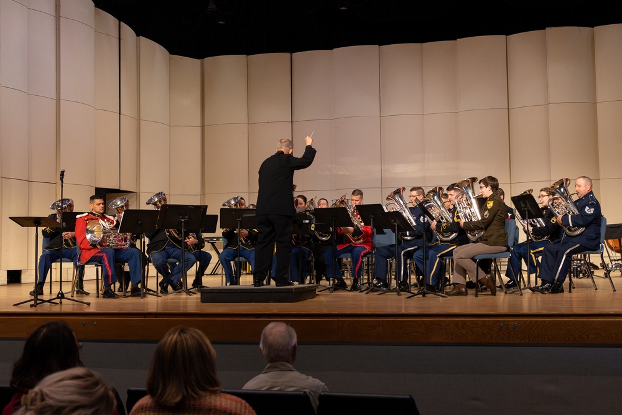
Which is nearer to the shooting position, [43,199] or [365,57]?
[43,199]

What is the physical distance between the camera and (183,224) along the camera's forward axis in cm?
707

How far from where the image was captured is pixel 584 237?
22.1ft

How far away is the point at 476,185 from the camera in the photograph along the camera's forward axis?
12.0 metres

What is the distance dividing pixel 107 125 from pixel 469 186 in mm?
6995

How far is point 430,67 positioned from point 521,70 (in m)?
1.69

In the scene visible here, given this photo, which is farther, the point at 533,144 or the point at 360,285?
the point at 533,144

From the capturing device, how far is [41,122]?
10.1 meters

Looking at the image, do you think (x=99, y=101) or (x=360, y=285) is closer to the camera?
(x=360, y=285)

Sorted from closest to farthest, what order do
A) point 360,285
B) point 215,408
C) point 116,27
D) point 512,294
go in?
point 215,408
point 512,294
point 360,285
point 116,27

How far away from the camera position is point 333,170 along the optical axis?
1227 cm

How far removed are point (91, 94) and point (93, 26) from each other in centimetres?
124

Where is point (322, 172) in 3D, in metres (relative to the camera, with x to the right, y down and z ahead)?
(0.23, -0.71, 12.33)

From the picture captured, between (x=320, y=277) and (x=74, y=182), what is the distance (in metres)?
4.74

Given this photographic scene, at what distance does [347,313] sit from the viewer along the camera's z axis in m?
4.90

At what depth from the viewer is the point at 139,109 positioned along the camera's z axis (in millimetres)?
11984

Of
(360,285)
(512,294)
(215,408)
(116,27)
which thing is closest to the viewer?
(215,408)

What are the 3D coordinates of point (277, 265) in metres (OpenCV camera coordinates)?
(-0.34, 0.59, 6.27)

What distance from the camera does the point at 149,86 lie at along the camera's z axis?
12.1 metres

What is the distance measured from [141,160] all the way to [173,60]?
2354 mm

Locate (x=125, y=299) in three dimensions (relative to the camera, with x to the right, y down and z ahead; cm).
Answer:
(-200, 100, 670)

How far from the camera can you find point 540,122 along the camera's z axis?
37.6 ft

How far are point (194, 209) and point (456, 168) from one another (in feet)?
20.8
